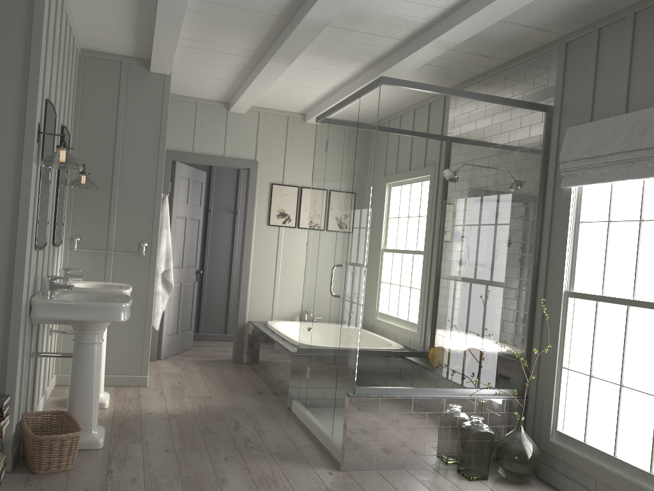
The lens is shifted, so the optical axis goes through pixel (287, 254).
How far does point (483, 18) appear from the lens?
320 cm

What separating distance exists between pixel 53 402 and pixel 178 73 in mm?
2980

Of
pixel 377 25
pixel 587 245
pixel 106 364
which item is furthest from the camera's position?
pixel 106 364

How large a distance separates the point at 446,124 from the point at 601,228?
42.5 inches

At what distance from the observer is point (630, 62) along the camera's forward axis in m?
3.09

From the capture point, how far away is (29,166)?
2945mm

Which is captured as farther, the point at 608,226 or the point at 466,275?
the point at 466,275

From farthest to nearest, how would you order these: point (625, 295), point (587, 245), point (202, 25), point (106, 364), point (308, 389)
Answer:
point (106, 364) > point (308, 389) > point (202, 25) > point (587, 245) > point (625, 295)

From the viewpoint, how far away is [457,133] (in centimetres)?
352

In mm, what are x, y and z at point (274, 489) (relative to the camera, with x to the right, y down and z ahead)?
(-69, 1261, 3031)

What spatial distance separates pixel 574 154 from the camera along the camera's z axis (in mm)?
3360

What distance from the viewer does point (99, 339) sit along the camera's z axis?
3442 millimetres

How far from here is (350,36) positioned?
3894 mm

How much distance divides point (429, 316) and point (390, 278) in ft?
1.18

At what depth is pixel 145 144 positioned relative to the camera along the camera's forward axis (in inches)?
189

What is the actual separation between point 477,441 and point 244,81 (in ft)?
11.8

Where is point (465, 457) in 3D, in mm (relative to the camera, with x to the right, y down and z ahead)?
(1074, 1228, 3415)

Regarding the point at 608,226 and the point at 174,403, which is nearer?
the point at 608,226

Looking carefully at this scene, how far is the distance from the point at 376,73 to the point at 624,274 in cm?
233

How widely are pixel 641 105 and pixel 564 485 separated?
86.0 inches

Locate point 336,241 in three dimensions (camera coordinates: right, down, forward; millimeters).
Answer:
(340, -89, 3882)

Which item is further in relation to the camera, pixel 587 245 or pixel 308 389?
pixel 308 389

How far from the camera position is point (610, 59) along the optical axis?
127 inches
